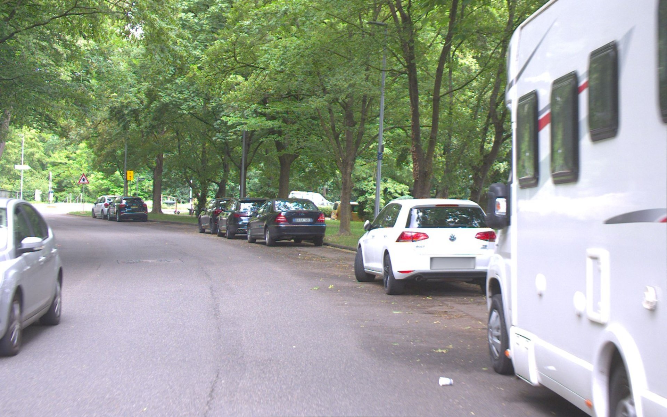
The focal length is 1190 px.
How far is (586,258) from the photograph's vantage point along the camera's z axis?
6737 millimetres

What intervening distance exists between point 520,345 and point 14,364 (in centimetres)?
472

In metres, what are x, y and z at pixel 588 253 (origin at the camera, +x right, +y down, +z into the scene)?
(1.47, 0.28, 6.78)

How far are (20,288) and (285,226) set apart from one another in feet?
76.8

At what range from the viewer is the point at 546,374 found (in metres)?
7.88

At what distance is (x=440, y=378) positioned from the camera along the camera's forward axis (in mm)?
9958

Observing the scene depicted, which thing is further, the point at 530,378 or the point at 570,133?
the point at 530,378

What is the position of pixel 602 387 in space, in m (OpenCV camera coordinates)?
(1.44, 0.96, 6.32)

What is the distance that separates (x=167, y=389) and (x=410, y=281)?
891 centimetres

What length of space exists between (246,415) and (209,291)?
35.7 ft

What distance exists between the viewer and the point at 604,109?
639 cm

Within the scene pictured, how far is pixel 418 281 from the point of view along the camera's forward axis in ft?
59.6

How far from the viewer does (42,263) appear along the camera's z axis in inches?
469

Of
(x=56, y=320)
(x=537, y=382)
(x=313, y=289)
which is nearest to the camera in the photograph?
(x=537, y=382)

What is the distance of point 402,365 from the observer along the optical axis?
10813 millimetres

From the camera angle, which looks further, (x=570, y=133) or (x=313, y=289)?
(x=313, y=289)

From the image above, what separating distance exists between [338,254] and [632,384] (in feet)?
78.4

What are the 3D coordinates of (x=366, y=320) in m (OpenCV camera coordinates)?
(0.43, 1.39, 14.42)

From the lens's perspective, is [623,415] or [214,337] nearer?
[623,415]

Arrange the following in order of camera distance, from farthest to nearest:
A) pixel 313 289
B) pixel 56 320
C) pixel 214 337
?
pixel 313 289 > pixel 56 320 > pixel 214 337

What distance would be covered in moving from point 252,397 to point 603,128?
3821 millimetres

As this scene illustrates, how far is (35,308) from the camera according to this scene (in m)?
11.5

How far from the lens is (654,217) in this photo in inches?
218
